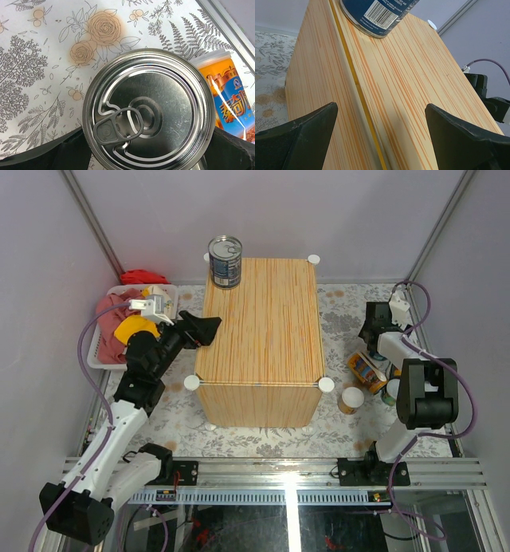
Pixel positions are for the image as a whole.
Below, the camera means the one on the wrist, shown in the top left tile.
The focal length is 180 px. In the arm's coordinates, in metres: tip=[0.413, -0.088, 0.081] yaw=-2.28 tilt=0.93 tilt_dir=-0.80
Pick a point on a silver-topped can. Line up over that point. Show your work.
Silver-topped can: at (147, 115)
Spot straight below the gripper: (148, 126)
Gap right in the image ~ -0.005 m
Gap up in the image ~ 0.009 m
Image right, in the arm's axes = (cos(yaw), sin(yaw)) = (cos(-2.28), sin(-2.28)) = (-0.651, -0.759)
Image up, in the arm's axes = (-sin(yaw), cos(yaw)) = (0.759, -0.651)
Move = gap right * image right + gap up * image up = -0.005 * (-0.651, -0.759) + 0.009 * (0.759, -0.651) = (0.010, -0.002) m
Goal = tip + move = (0.413, -0.088) + (0.010, -0.002) = (0.423, -0.090) m
Distance to move = sqrt(0.010**2 + (-0.002)**2) = 0.010 m
Lined up already (within 0.02 m)? 0.010 < 0.02, so yes
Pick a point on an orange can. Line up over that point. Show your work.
Orange can: at (230, 104)
Spot straight below the gripper: (148, 126)
Gap right in the image ~ 0.080 m
Gap up in the image ~ 0.019 m
Image right, in the arm's axes = (cos(yaw), sin(yaw)) = (cos(-2.28), sin(-2.28)) = (-0.651, -0.759)
Image up, in the arm's axes = (-sin(yaw), cos(yaw)) = (0.759, -0.651)
Move = gap right * image right + gap up * image up = 0.080 * (-0.651, -0.759) + 0.019 * (0.759, -0.651) = (-0.038, -0.073) m
Goal = tip + move = (0.413, -0.088) + (-0.038, -0.073) = (0.375, -0.161) m
Distance to move = sqrt((-0.038)**2 + (-0.073)**2) = 0.082 m
Lined up already (within 0.02 m)? 0.082 >= 0.02, so no
